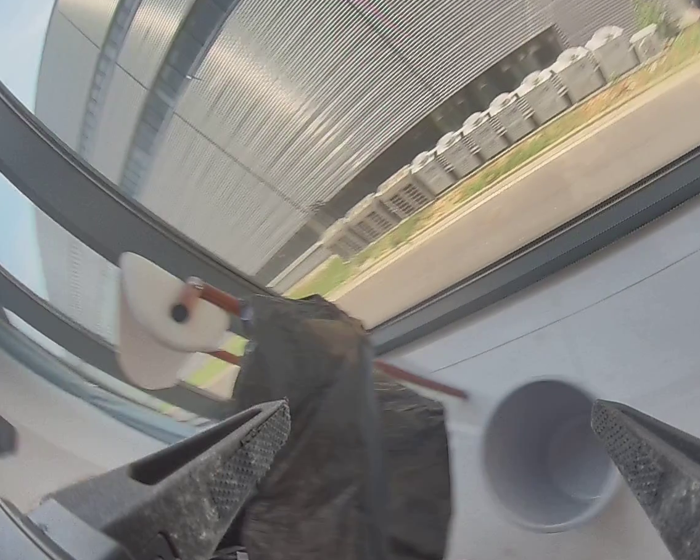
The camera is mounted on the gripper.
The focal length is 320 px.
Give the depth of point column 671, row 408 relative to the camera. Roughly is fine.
approximately 35cm

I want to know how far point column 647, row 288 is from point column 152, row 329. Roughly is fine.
approximately 85cm

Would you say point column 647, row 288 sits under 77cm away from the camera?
yes

